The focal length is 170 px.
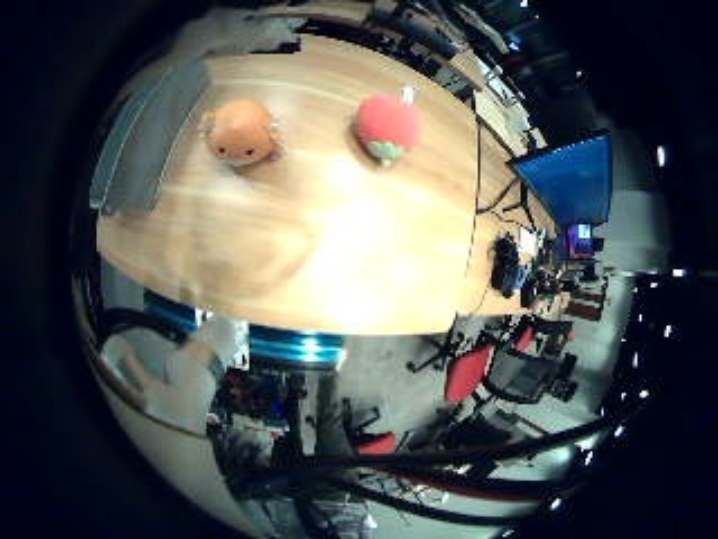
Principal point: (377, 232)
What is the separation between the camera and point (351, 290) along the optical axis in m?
0.319

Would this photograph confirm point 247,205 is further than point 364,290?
No

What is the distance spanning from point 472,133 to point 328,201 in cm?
52.1

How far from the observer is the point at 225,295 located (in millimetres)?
233

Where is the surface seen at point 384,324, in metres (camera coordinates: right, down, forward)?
(0.023, 0.172, 0.349)

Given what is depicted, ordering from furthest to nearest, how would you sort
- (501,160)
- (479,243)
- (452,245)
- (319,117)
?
(501,160)
(479,243)
(452,245)
(319,117)

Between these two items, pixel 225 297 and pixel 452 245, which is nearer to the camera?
pixel 225 297

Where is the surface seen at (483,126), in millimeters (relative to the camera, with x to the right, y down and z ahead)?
(459, -500, 535)

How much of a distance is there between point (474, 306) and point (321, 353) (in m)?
0.516

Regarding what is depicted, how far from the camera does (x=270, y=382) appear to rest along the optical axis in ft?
1.341

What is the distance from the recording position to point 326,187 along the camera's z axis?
29.5 centimetres

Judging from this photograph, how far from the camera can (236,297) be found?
0.241m

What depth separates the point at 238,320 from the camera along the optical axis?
0.241 m

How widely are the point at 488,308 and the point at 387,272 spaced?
514mm

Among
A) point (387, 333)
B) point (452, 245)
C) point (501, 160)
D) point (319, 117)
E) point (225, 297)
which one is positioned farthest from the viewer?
point (501, 160)

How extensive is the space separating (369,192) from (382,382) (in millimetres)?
1602

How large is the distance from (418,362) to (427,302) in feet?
4.588

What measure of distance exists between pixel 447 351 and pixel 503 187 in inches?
50.76

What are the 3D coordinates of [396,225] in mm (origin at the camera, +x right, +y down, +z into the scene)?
(45, -41, 350)

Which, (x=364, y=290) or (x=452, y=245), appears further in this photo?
(x=452, y=245)

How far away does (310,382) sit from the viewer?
3.003 ft

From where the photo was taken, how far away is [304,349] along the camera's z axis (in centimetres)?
34.9

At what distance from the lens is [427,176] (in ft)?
1.235
